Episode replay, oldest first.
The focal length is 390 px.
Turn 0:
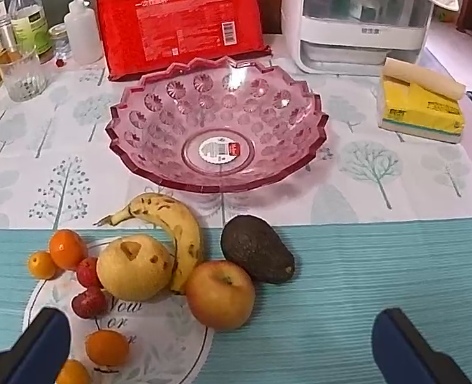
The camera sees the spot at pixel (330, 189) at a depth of 48.8 centimeters.
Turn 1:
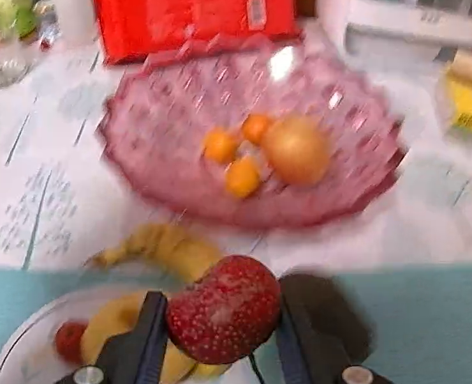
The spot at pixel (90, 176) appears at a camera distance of 37.7 centimeters.
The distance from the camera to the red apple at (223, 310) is 10.0 centimeters.
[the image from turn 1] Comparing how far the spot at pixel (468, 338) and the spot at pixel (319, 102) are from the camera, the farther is the spot at pixel (319, 102).
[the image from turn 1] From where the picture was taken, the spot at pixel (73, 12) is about 52.6 centimeters away.
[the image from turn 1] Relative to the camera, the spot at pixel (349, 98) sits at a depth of 39.5 centimeters.
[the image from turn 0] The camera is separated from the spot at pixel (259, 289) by 39.5 centimeters.
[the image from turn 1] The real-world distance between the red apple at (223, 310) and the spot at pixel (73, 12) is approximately 58.4 centimeters.
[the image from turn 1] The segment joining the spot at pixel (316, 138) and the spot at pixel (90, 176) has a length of 22.4 centimeters.
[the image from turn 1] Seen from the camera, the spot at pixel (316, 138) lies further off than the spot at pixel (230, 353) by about 22.9 centimeters.
